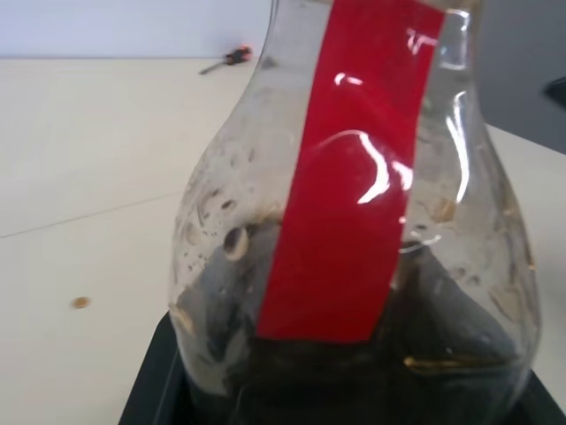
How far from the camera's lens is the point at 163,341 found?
0.208 ft

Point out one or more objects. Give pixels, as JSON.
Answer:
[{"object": "drink", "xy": [424, 355]}]

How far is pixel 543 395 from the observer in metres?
0.063
